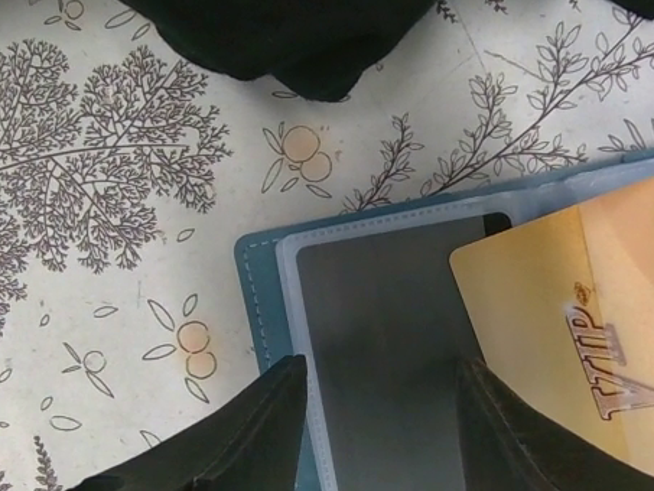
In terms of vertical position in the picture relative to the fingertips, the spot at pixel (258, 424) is further down.
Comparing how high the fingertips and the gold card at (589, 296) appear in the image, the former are lower.
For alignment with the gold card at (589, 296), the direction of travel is right.
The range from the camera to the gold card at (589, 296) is 14.3 cm.
